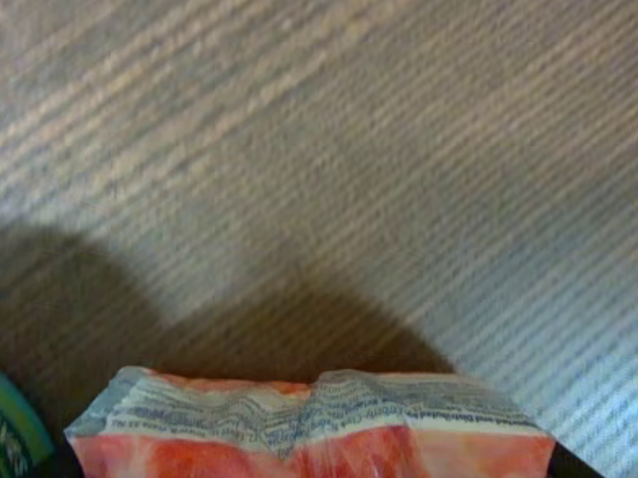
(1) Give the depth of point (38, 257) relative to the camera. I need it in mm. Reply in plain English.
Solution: Point (38, 257) sits about 102 mm away.
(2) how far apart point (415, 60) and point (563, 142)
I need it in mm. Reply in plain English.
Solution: Just about 33 mm.
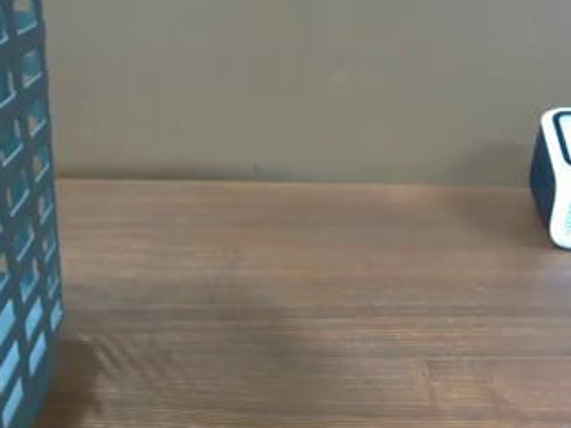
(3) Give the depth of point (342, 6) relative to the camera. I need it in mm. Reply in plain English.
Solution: Point (342, 6) sits about 572 mm away.
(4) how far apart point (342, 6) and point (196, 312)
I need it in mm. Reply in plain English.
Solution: Just about 327 mm.
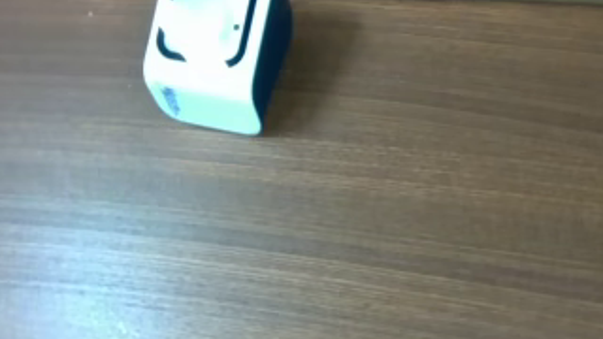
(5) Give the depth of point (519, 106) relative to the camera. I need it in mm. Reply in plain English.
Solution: Point (519, 106) sits about 454 mm away.
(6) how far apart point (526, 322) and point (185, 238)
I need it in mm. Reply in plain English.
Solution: Just about 257 mm.
